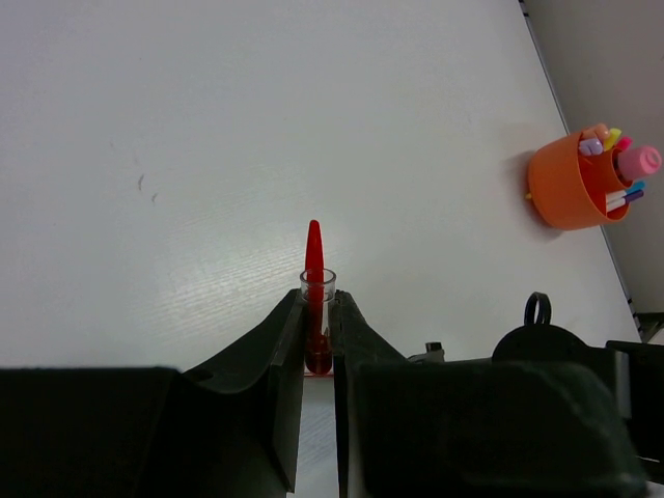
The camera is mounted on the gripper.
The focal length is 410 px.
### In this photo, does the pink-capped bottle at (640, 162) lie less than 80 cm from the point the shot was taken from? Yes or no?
Yes

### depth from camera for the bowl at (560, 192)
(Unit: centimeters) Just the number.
59.0

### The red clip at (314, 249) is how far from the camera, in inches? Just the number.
5.7

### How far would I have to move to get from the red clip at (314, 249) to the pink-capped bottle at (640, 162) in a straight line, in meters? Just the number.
0.595

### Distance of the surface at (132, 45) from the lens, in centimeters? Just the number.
37.0

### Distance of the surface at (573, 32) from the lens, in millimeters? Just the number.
787

